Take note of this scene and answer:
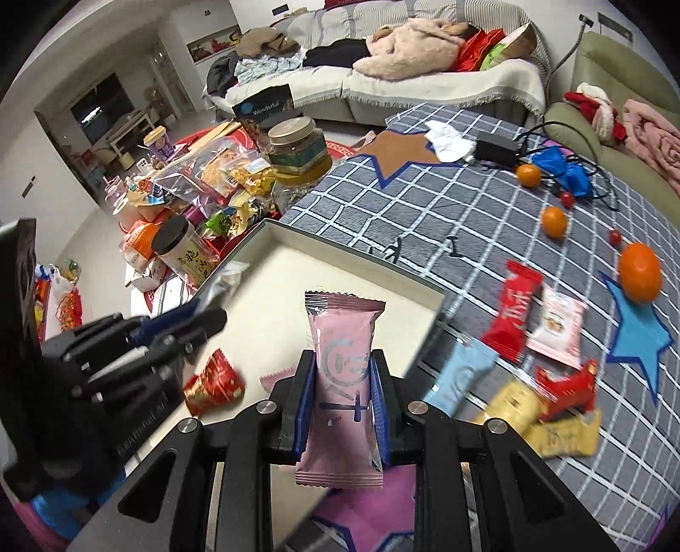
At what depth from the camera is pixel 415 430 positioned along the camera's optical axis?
0.232 ft

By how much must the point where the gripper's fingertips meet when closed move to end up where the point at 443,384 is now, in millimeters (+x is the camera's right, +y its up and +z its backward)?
(72, -33, -45)

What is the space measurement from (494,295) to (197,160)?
27.46 inches

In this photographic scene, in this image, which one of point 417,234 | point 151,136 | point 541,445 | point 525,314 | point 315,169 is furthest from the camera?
point 151,136

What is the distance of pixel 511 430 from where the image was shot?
6.0 cm

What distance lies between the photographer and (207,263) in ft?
1.635

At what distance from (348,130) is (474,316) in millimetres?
1562

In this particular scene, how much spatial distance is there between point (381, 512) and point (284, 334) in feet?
0.574

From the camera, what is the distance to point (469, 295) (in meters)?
0.220

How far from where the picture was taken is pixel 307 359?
109 mm

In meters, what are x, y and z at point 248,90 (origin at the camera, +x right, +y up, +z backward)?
(-0.734, 1.560, -1.508)

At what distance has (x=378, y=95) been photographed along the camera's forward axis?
3.251 ft

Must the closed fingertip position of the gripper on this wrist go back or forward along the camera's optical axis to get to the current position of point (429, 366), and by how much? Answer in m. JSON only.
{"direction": "forward", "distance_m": 0.069}

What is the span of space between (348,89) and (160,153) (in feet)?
3.232

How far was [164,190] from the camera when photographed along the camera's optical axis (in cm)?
54.2

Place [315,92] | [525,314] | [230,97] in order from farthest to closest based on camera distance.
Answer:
[230,97] → [315,92] → [525,314]

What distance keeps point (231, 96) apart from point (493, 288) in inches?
95.15

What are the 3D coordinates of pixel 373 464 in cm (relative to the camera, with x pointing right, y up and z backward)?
(1.3, -7.2, -9.1)

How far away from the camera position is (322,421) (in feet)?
0.324

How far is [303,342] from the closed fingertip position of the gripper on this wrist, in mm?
102

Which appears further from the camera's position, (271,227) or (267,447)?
(271,227)

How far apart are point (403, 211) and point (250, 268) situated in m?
0.187

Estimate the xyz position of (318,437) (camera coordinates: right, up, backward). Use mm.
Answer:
(-10, -60, -95)

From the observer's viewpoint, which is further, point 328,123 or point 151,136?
point 328,123

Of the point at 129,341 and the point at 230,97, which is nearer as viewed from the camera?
the point at 129,341

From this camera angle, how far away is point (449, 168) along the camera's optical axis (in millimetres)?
318

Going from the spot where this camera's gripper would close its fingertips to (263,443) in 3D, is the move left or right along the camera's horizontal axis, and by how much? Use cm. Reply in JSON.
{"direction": "left", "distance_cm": 2.4}
